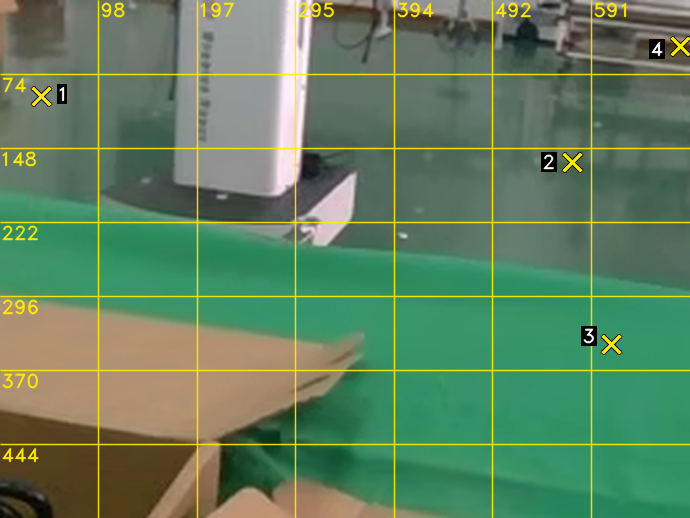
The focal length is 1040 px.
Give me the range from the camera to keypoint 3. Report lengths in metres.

0.70

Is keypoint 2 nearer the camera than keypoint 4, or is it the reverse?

keypoint 2

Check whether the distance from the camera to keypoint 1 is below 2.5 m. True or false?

False

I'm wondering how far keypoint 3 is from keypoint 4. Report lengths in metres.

5.84

